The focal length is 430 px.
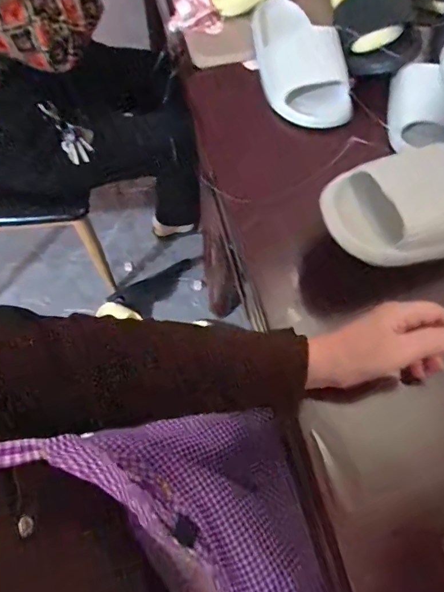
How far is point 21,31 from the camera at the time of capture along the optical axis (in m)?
0.666

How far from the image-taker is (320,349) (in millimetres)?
385

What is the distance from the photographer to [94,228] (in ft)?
4.428

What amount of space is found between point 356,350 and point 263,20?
0.534 m

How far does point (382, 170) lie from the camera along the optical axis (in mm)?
427

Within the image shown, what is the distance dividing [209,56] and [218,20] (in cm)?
7.6

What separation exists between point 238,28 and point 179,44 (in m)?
0.101

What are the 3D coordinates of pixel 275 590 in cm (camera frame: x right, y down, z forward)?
(6.3, 34.4, 51.8)

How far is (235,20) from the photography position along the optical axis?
669 mm

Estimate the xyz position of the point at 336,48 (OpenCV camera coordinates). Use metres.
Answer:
(0.153, -0.332, 0.562)

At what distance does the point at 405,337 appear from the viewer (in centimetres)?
36.7

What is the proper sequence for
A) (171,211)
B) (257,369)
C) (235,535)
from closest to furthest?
1. (257,369)
2. (235,535)
3. (171,211)

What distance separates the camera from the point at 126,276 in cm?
136.9

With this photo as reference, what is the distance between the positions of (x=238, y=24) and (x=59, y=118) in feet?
1.290

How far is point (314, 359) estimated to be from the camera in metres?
0.386

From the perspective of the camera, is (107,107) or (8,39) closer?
(8,39)

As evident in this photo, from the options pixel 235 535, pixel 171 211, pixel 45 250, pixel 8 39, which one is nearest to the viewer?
pixel 235 535

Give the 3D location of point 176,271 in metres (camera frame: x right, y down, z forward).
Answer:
(-0.140, -0.078, 1.319)

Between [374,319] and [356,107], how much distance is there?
1.146ft

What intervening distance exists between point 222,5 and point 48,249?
857mm

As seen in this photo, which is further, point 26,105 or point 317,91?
point 26,105

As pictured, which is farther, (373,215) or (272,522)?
(272,522)

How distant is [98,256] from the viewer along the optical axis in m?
1.367
